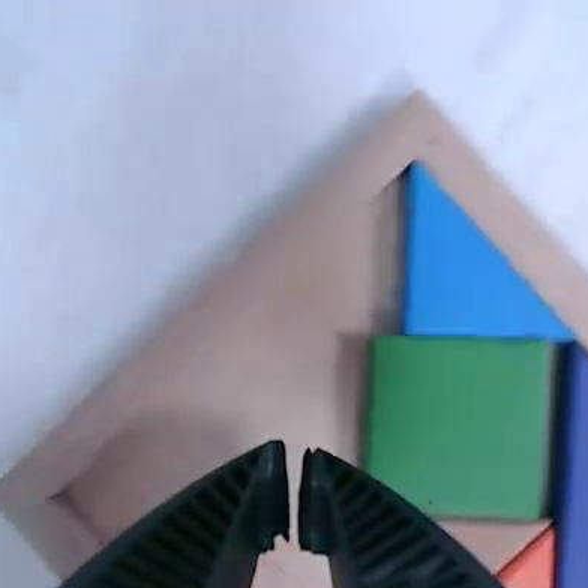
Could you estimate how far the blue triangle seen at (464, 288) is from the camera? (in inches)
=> about 5.1 inches
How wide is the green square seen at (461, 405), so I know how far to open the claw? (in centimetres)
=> about 3.5 centimetres
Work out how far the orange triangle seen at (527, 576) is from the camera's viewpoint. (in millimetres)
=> about 132 millimetres
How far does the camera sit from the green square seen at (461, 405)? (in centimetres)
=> about 13.2 centimetres
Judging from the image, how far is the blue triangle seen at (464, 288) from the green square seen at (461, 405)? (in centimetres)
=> about 2.3 centimetres
